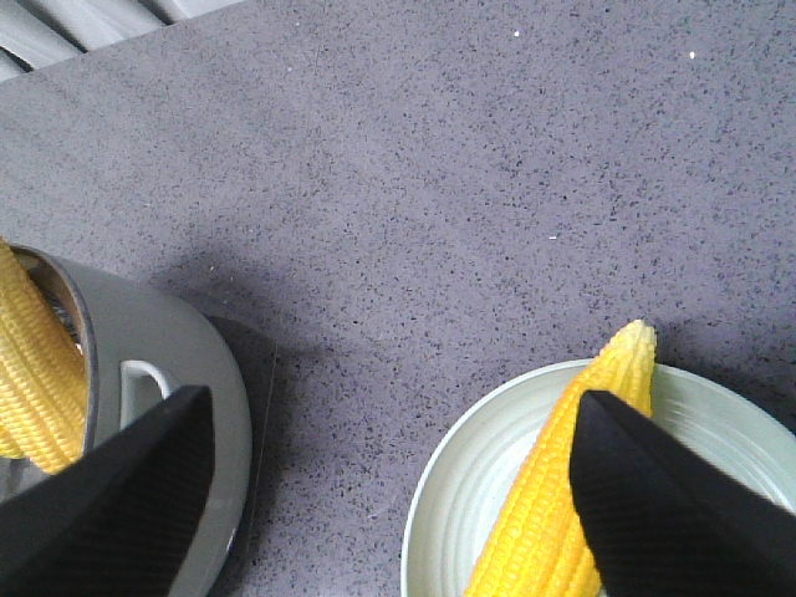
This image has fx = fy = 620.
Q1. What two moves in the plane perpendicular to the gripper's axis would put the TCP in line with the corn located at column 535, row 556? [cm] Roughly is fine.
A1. 6 centimeters to the right, 13 centimeters down

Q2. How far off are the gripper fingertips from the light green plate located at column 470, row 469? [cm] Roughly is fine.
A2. approx 21 centimeters

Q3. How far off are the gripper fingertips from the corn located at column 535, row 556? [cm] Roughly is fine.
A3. approx 18 centimeters

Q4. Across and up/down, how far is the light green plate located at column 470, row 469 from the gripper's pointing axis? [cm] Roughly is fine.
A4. 4 centimeters to the right, 14 centimeters down

